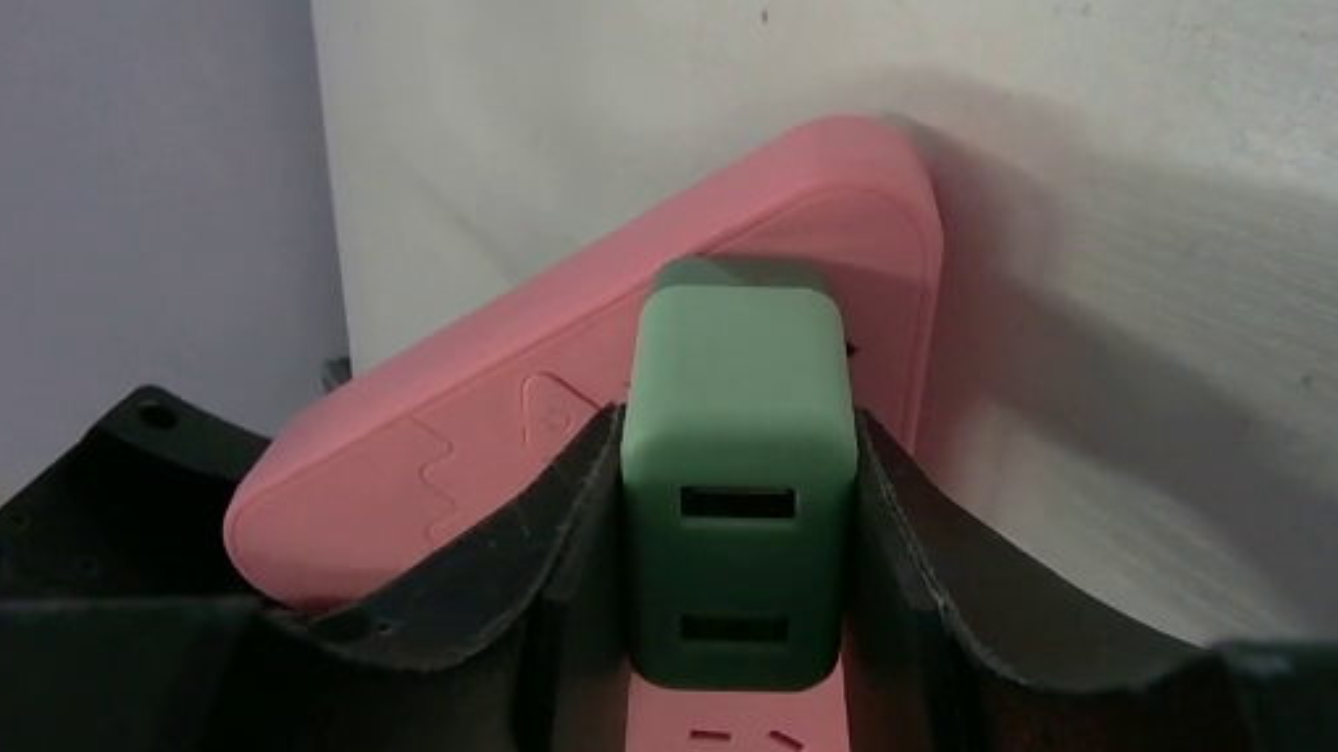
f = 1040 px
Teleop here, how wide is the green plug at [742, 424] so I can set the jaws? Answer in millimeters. 25
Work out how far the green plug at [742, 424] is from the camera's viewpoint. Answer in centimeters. 11.4
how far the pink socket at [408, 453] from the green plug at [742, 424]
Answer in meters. 0.080
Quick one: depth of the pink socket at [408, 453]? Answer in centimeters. 17.0
